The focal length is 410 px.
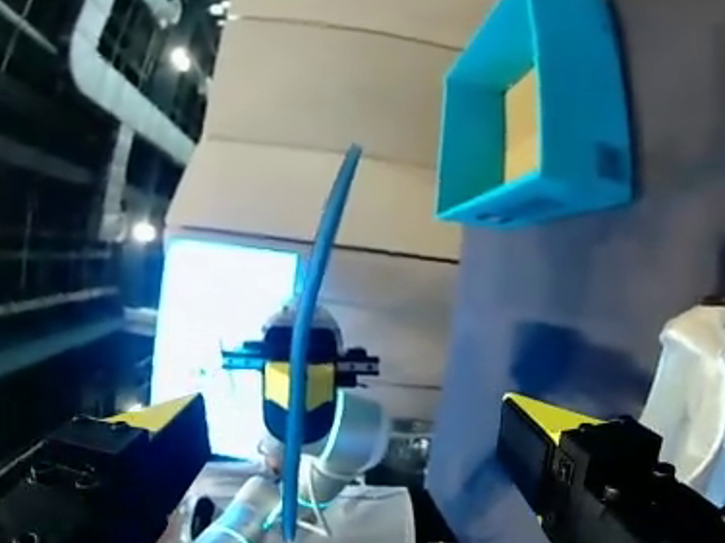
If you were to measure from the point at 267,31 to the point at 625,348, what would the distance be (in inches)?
98.01

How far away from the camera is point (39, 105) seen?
331.6 cm

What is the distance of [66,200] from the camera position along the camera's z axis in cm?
420.4

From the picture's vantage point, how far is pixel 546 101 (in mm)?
380

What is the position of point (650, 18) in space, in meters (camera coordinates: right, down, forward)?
(0.355, -0.302, 0.330)

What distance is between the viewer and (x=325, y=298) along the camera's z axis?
2.012 meters

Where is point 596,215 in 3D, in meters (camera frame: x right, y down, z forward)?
(0.309, -0.071, 0.472)

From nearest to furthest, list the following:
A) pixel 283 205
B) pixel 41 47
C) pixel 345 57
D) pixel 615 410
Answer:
pixel 615 410, pixel 283 205, pixel 345 57, pixel 41 47

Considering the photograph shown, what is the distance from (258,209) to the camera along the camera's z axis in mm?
2008

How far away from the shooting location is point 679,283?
0.320m

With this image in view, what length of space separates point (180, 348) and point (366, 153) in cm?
148.1

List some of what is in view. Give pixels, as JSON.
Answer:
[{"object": "insole", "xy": [302, 344]}]

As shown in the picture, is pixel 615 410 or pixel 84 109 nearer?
pixel 615 410

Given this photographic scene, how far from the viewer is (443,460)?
890 millimetres

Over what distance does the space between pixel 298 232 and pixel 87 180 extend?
4.331 metres

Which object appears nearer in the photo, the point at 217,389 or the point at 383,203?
the point at 217,389

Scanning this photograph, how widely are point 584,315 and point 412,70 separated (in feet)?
7.184

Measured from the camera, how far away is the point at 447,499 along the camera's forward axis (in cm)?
82.0
